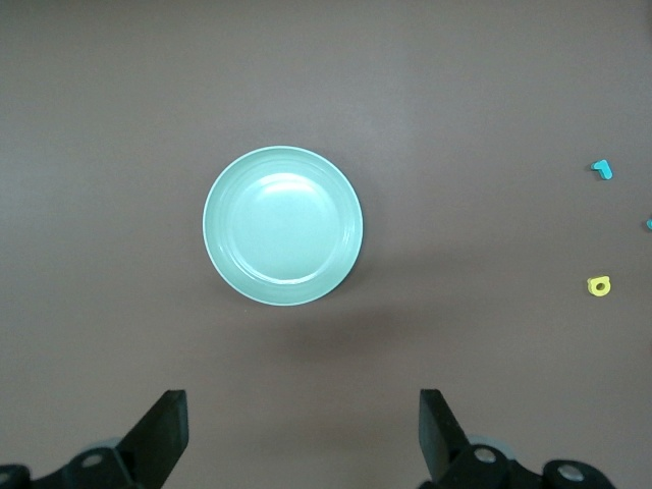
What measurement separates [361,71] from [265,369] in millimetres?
405

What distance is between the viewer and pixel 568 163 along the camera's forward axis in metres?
0.491

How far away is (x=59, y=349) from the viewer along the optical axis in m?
0.541

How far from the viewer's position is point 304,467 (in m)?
0.555

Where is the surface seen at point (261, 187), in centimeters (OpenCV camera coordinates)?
(-8.6, -7.7, 49.9)

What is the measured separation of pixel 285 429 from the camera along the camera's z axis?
1.799 feet

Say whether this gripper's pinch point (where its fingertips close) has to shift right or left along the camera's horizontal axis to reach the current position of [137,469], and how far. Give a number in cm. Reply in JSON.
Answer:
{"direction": "left", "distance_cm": 4.5}

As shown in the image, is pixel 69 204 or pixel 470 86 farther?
pixel 69 204

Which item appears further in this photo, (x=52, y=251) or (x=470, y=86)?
(x=52, y=251)

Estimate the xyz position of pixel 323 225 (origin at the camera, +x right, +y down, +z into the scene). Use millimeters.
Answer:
(-7, -29, 502)

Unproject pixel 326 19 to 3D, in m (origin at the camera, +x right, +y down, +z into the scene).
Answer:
(-0.003, -0.278, 0.475)

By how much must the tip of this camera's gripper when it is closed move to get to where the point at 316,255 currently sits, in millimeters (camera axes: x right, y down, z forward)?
(-6, -54, 343)

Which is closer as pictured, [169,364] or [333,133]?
[333,133]

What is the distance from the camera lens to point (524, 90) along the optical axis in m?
0.480

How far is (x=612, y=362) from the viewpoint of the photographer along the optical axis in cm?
52.2

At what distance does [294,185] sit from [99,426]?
44.0cm

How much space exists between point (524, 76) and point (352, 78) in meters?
0.209

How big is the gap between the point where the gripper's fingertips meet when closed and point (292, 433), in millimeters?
433

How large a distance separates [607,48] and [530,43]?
9.2 cm

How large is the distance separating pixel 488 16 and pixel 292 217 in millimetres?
338

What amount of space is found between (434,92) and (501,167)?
126 millimetres

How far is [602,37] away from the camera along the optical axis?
46.9 cm

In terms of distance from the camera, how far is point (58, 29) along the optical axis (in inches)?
19.08

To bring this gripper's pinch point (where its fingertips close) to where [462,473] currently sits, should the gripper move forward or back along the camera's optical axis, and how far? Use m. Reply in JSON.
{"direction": "back", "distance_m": 0.067}

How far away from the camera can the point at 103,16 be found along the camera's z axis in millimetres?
481
